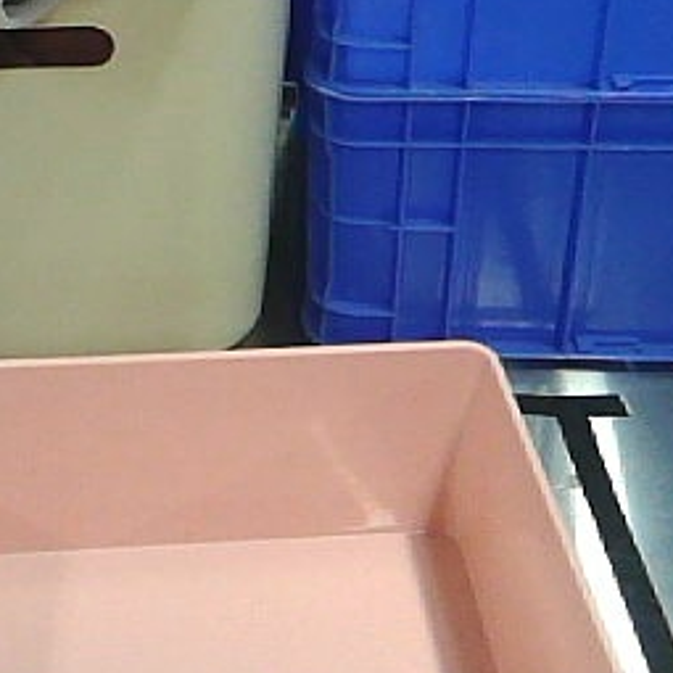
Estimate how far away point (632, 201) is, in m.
0.68
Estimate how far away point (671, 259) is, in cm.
69.9
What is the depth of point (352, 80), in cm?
64.9
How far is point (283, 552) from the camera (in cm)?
59.2
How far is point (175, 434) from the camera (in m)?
0.57
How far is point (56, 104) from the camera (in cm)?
63.2
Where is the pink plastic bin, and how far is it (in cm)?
(270, 566), 58.6 cm
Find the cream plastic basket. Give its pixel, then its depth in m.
(128, 207), 0.663 m
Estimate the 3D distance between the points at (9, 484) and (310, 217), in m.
0.23
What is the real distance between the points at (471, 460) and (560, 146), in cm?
17.3
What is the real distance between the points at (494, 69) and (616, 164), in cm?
8.7
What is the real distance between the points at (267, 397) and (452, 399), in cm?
8.2
